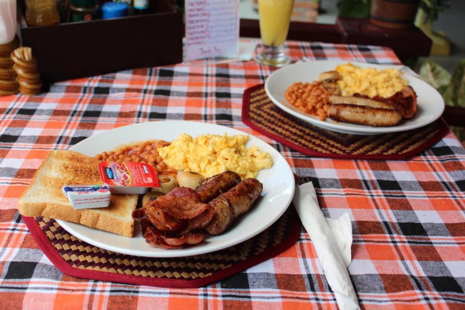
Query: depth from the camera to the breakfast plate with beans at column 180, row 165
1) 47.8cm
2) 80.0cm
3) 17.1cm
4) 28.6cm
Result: 2
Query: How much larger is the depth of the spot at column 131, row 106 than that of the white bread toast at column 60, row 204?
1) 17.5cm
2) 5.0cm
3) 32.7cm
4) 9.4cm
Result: 3
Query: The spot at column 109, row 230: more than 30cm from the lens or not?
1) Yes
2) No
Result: 1
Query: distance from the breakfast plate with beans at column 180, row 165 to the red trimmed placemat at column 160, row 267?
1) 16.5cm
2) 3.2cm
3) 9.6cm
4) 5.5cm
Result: 1
